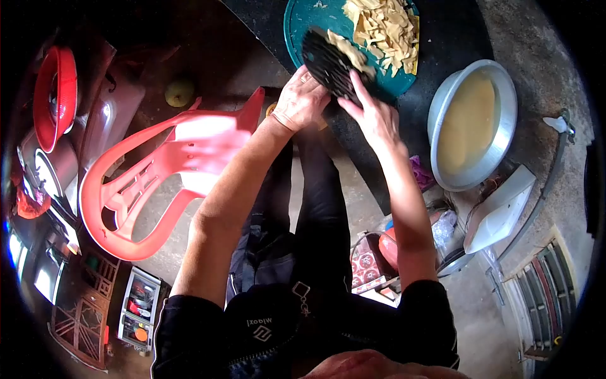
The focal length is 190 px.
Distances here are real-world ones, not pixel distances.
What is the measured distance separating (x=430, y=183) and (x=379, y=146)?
31.4cm

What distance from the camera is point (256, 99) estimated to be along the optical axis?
0.746 meters

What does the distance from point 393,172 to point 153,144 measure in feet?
4.225

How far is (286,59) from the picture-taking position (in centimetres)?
28.9

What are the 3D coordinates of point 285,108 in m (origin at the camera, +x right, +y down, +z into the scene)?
(-0.030, -0.140, 0.321)

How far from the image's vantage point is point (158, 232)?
0.541m

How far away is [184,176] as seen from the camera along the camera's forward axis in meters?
0.719

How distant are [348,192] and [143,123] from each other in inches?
62.54

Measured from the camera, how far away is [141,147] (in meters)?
0.948

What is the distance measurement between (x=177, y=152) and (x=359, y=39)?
2.335ft

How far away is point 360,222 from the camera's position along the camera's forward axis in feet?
5.516

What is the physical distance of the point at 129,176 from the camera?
44.7 centimetres

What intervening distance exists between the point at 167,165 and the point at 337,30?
2.395 ft

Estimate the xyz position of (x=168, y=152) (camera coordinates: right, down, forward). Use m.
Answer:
(-0.514, -0.136, 0.605)

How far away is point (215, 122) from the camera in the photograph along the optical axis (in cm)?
57.7

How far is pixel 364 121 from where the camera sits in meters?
0.313

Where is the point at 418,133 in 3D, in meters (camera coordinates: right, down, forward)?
(0.304, -0.146, 0.435)
